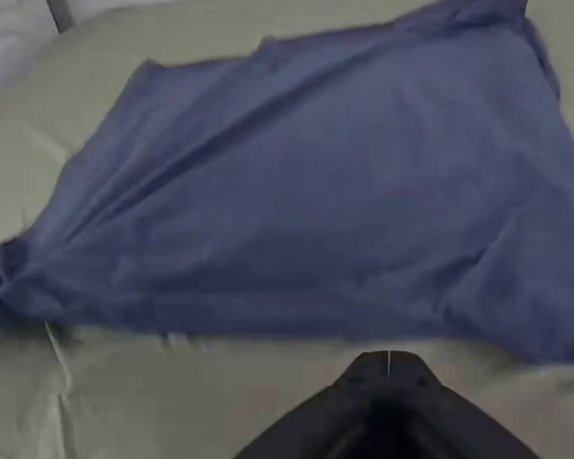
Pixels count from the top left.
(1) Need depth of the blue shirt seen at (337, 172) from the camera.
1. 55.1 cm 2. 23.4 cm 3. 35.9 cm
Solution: 3
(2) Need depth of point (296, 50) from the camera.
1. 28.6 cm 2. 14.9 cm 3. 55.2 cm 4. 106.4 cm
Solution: 3
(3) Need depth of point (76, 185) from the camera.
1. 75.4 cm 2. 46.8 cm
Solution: 2
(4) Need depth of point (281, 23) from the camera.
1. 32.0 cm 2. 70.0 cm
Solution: 2
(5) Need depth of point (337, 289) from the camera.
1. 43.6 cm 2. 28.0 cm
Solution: 2
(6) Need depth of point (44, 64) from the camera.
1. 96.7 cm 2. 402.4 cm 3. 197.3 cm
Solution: 1
